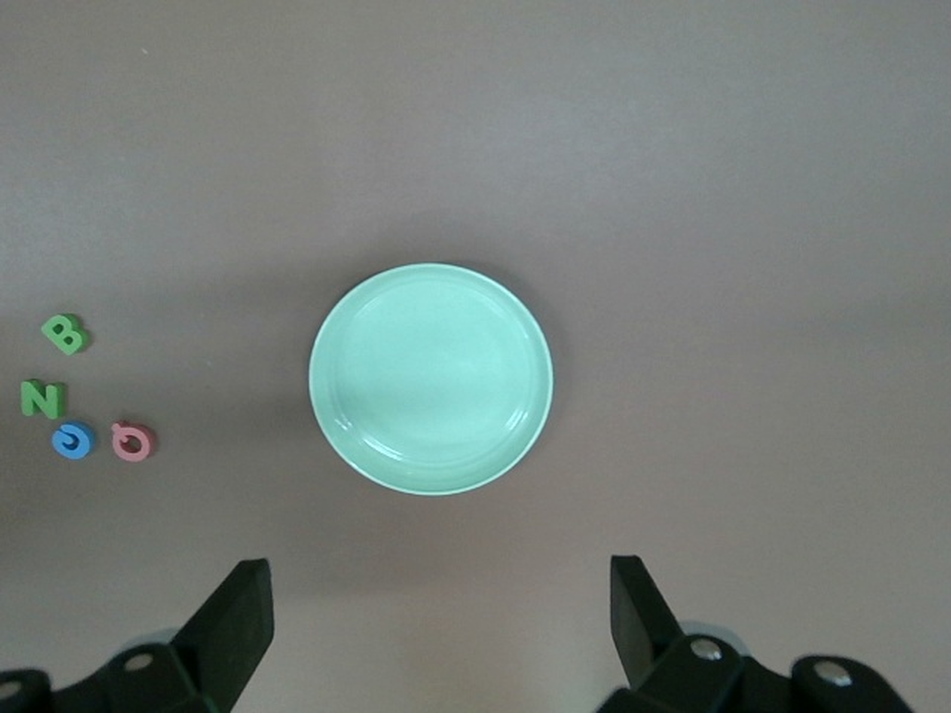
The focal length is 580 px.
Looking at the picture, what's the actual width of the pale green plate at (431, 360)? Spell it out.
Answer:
Twenty centimetres
